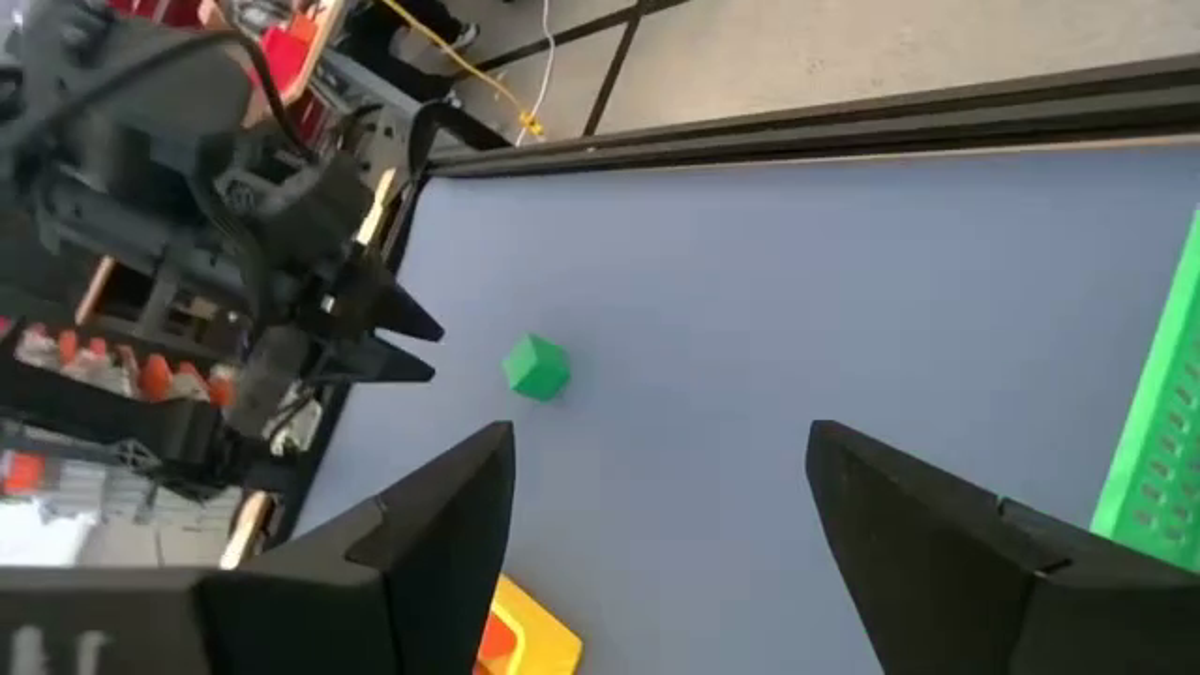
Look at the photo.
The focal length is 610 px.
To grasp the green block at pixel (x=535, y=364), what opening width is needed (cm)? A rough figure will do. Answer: Around 4 centimetres.
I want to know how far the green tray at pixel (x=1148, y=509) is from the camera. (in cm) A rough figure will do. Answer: Around 15 centimetres.
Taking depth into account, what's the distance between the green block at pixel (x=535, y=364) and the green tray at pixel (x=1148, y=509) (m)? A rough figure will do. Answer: Around 0.30 metres.
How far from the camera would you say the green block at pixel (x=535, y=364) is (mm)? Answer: Around 395 millimetres.
